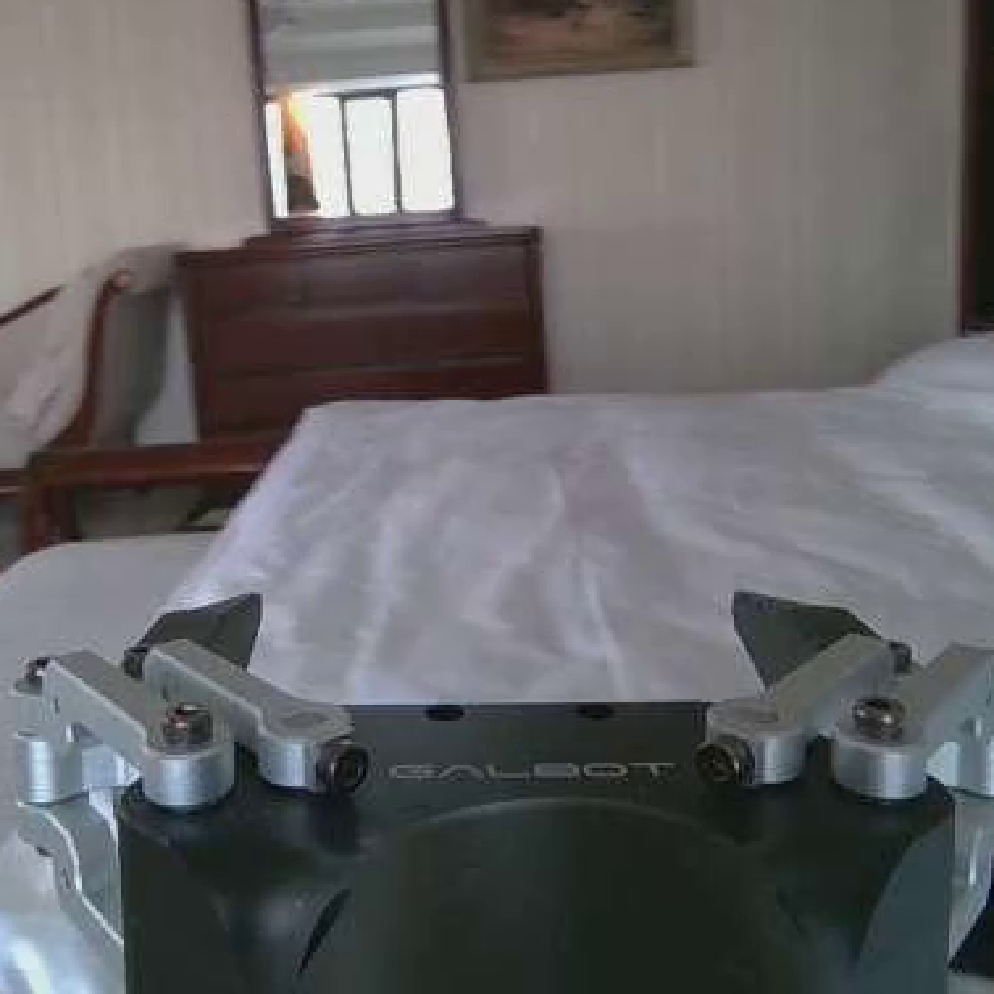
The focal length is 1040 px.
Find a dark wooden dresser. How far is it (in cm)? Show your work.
Pixel: (401, 311)
Opposite edges: (190, 344), (539, 296)
Apparent size = √((539 - 190)² + (344 - 296)²) = 352 px
Physical size ≈ 112.3 cm
Depth = focal length × physical size / apparent size = 1040 × 112.3 / 352 = 331.8 cm
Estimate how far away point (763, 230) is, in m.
3.726
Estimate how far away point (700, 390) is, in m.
3.818
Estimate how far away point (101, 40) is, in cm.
359.6
